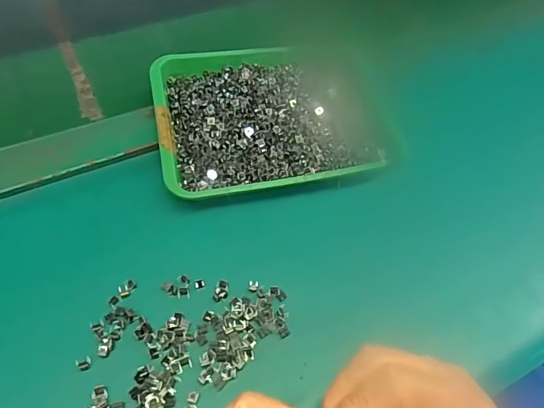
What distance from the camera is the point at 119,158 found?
0.386 metres

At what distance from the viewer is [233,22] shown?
1.760 feet

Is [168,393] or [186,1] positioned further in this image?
[186,1]

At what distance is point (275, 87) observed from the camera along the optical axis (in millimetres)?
414

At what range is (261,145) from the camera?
375 millimetres

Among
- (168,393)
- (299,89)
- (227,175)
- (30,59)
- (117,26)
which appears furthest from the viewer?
(117,26)

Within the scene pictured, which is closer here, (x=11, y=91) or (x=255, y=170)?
(x=255, y=170)

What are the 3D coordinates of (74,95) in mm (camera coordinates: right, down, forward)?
(-201, -110, 441)

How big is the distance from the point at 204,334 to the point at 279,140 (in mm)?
173

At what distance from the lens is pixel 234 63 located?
0.443 metres

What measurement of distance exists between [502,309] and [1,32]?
1.921ft

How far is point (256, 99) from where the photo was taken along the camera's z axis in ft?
1.322

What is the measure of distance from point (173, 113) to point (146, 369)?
225mm

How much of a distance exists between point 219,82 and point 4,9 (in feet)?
1.047

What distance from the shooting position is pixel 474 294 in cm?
36.3

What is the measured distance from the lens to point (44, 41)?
0.486 m

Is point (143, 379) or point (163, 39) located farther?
point (163, 39)

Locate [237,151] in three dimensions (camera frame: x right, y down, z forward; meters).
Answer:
(-0.030, -0.046, 0.375)

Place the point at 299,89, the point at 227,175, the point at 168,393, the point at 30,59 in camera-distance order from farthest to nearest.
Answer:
the point at 30,59 → the point at 299,89 → the point at 227,175 → the point at 168,393

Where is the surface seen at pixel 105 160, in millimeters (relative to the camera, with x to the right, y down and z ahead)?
(-148, -38, 384)

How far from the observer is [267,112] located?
395mm

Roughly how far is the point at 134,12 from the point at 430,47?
571 mm

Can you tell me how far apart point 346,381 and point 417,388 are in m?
0.033
